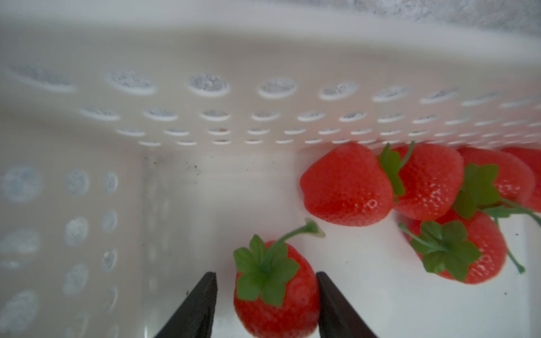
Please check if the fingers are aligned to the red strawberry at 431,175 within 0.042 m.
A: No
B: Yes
A
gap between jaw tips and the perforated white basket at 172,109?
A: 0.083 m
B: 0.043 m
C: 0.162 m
A
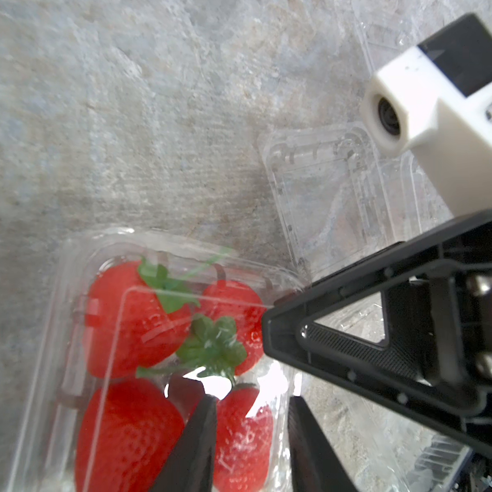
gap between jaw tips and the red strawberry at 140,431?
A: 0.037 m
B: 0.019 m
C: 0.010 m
A
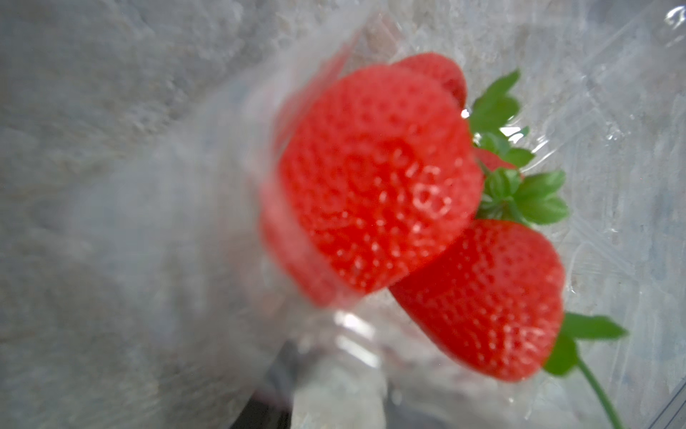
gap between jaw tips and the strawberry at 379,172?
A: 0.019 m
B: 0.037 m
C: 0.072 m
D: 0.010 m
C
